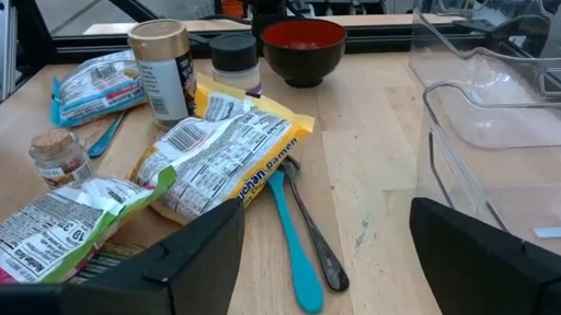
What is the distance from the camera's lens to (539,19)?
1.537ft

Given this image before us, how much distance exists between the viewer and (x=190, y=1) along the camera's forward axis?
3.170 meters

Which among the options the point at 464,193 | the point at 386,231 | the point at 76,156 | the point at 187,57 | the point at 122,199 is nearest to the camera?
the point at 464,193

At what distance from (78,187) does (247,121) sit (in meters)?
0.142

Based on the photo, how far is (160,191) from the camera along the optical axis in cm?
24.3

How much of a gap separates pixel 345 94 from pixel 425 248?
1.283 feet

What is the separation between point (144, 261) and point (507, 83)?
1.188 feet

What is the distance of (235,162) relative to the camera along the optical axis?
0.292m

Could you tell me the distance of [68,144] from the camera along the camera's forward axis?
0.318m

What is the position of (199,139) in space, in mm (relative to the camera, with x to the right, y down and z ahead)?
(-74, -17, 329)

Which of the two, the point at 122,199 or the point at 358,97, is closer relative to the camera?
the point at 122,199

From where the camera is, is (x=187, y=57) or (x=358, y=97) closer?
(x=187, y=57)

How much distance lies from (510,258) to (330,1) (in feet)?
7.445

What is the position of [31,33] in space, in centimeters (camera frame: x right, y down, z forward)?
(-37.7, -18.9, 54.1)

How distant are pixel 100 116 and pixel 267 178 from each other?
0.806 ft

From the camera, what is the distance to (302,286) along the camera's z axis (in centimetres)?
25.1

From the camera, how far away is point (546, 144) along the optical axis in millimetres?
366

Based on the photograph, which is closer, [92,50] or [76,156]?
[76,156]

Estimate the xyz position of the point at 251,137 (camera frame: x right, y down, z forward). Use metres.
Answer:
(-0.025, -0.018, 0.310)

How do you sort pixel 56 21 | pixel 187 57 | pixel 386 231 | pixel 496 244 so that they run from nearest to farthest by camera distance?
pixel 496 244 → pixel 386 231 → pixel 187 57 → pixel 56 21

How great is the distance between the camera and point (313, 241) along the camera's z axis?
0.283 meters

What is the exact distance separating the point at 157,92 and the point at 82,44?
1.012 ft

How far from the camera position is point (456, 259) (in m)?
0.081
